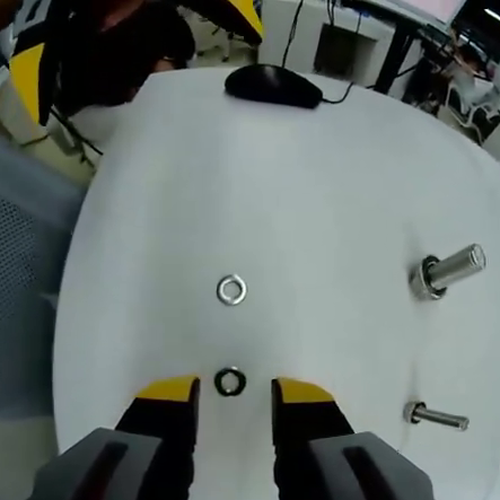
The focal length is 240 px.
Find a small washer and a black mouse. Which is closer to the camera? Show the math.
Small washer: pixel (225, 389), depth ≈ 13.2 cm
Black mouse: pixel (268, 84), depth ≈ 19.0 cm
Depths: 13.2 < 19.0
Closer to the camera: small washer
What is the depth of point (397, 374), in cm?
12.7
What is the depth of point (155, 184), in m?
0.177
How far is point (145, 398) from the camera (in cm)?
8.0
